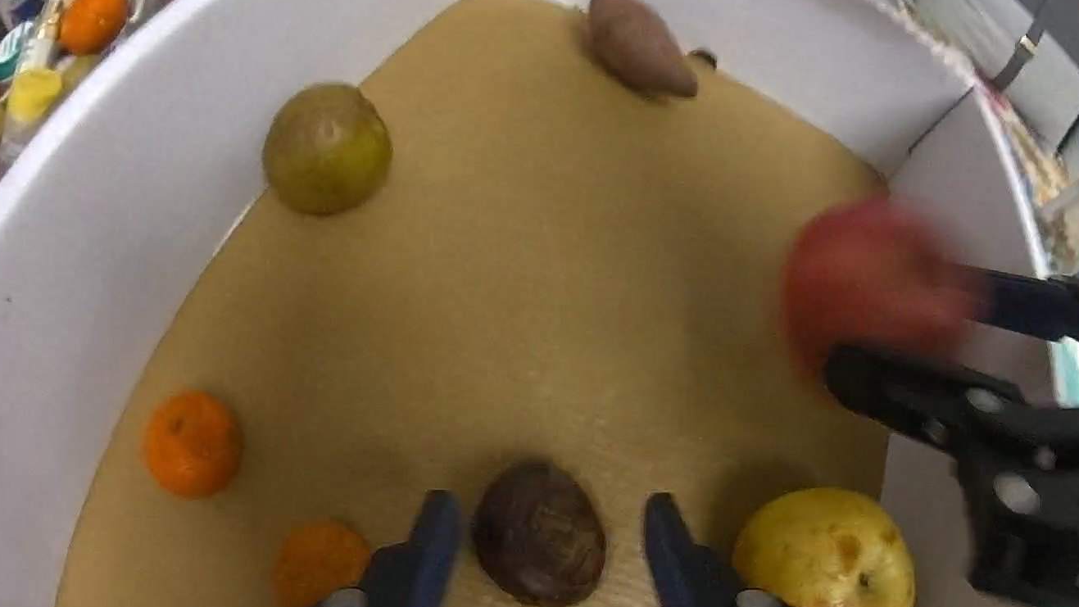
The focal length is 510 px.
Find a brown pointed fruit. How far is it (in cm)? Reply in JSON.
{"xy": [636, 44], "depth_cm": 20.7}
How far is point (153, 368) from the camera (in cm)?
14.4
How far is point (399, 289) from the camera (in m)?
0.172
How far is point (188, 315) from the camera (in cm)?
15.2
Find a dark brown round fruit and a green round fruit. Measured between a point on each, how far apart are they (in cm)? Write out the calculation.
Dark brown round fruit: pixel (539, 544), depth ≈ 12.0 cm
Green round fruit: pixel (326, 149), depth ≈ 14.5 cm
Gap in the image plane ≈ 13.6 cm
Depth gap = 14.5 - 12.0 = 2.5 cm
Straight-line distance = √(gap in the image plane² + depth gap²) = √(13.6² + 2.5²) = 13.8 cm
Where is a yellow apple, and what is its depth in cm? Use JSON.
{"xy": [828, 559], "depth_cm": 12.1}
